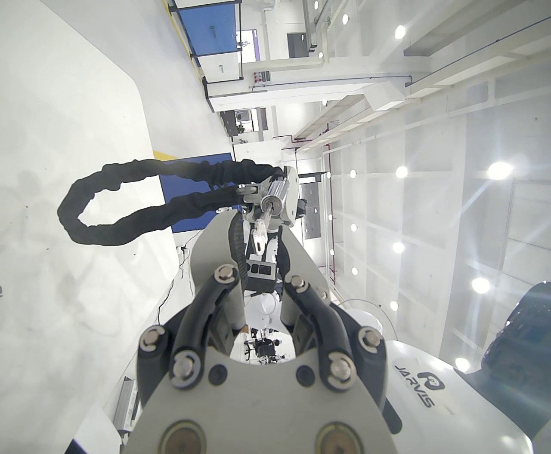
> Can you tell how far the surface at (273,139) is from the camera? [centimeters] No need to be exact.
It's 679 cm away.
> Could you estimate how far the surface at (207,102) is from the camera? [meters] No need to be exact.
The surface at (207,102) sits about 4.92 m away.
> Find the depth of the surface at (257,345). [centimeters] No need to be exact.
The camera is 584 cm from the surface at (257,345).
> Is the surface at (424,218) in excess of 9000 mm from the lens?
nope
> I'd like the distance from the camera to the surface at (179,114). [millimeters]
2956 mm from the camera.
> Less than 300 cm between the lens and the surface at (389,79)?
nope
